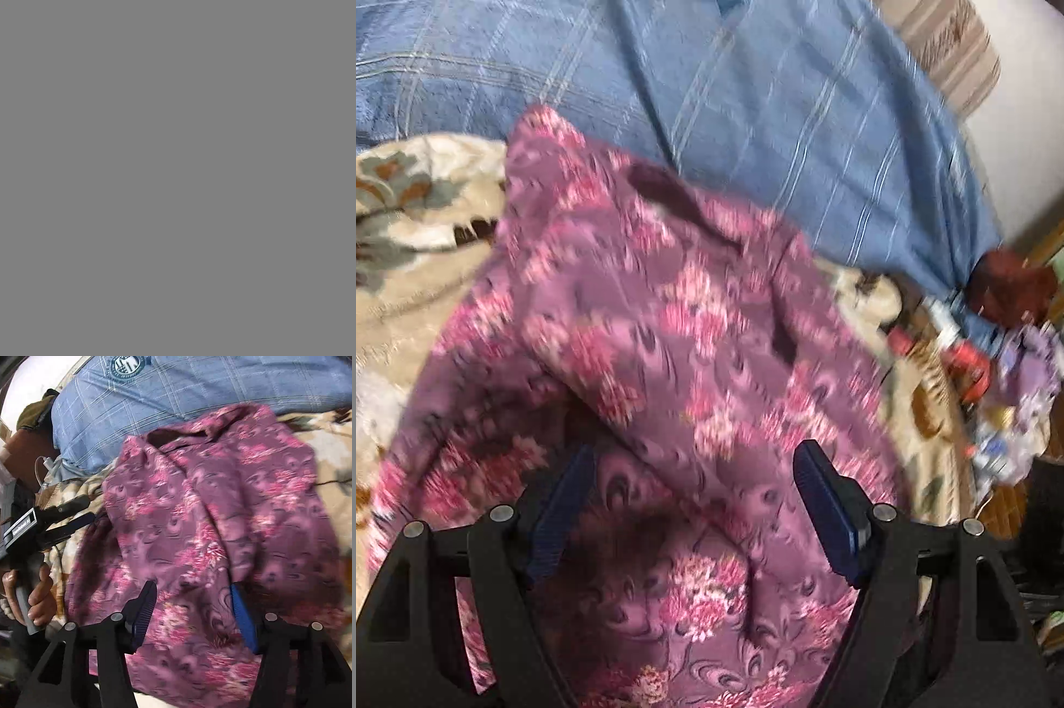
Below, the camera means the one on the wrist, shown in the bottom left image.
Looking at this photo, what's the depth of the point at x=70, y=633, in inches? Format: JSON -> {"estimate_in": 2.2}
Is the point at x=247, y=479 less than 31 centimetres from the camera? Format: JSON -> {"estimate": true}
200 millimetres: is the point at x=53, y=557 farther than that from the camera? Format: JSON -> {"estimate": true}
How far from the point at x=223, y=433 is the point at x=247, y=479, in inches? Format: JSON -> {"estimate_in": 5.6}
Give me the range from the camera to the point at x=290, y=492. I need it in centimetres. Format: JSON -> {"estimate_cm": 15.3}
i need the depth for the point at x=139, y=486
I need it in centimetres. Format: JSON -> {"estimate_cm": 27.9}
